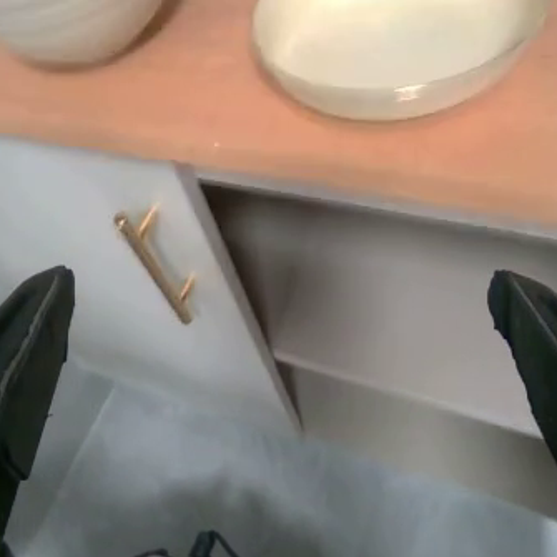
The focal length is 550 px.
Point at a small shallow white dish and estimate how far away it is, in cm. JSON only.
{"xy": [374, 59], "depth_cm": 30.5}
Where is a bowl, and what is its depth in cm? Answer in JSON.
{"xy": [60, 32], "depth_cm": 31.5}
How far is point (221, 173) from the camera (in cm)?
32.2
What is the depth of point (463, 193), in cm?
26.2
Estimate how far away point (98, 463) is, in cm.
107.4
